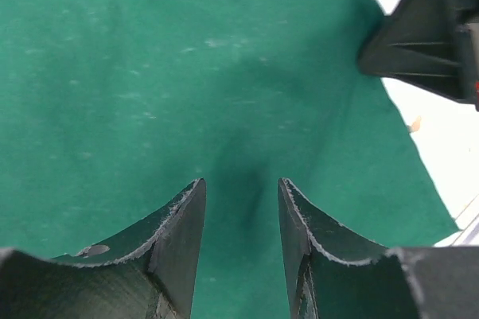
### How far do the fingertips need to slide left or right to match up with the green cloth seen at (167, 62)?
46 mm to the left

